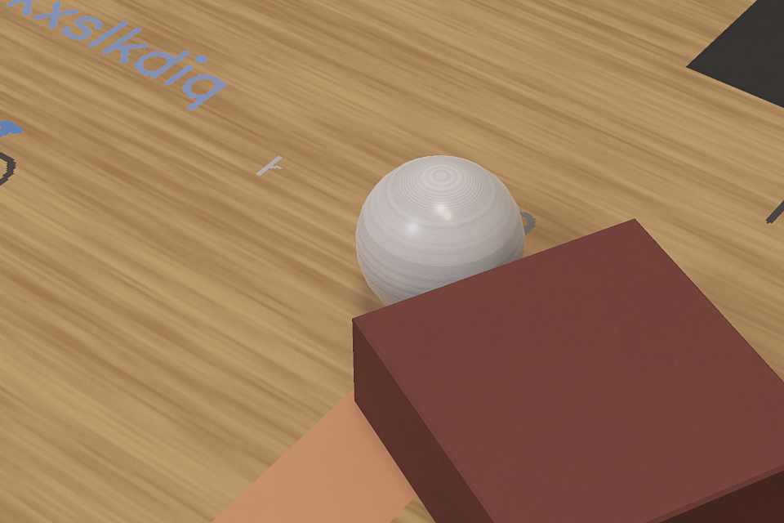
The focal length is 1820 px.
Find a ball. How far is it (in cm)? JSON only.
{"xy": [435, 227], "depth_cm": 40.8}
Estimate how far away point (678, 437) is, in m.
0.37
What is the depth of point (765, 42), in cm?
51.9
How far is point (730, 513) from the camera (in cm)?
36.7
